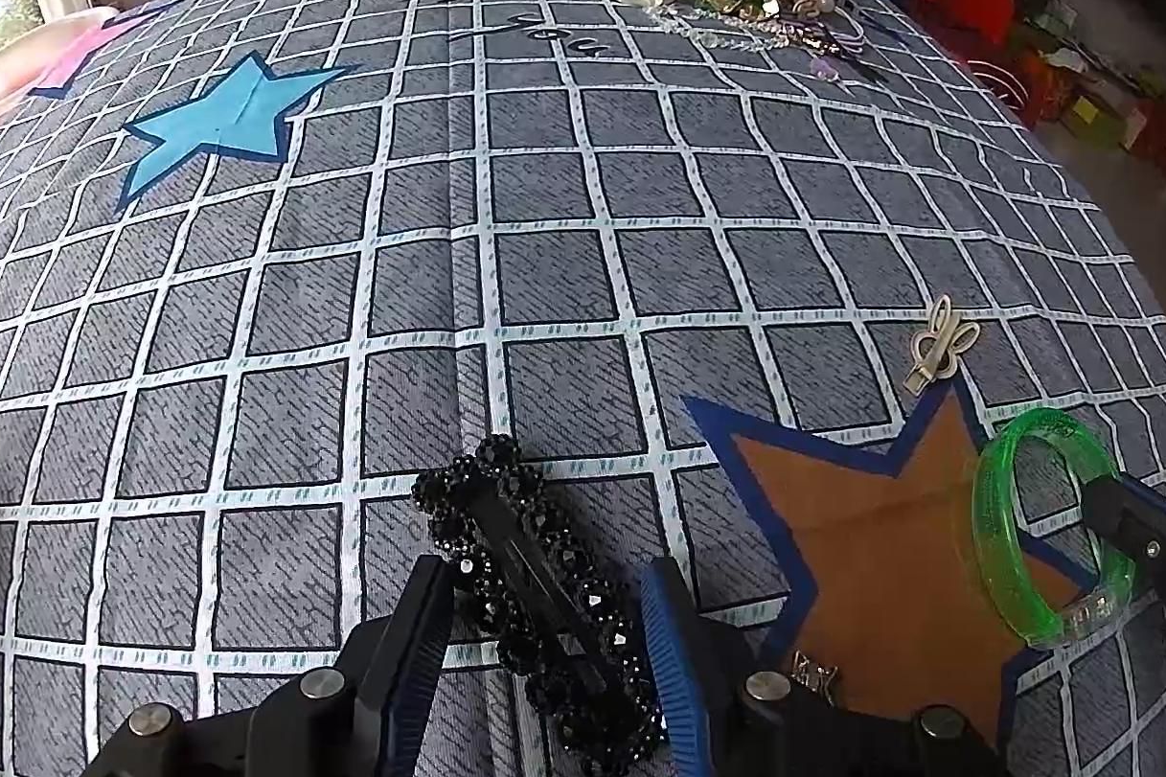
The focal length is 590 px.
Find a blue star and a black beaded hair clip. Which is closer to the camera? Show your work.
Blue star: pixel (240, 118), depth ~ 22.5 cm
Black beaded hair clip: pixel (533, 589), depth ~ 12.0 cm
Depths: 12.0 < 22.5
Closer to the camera: black beaded hair clip
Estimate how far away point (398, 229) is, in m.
0.185
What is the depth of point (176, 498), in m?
0.137
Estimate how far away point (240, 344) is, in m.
0.162
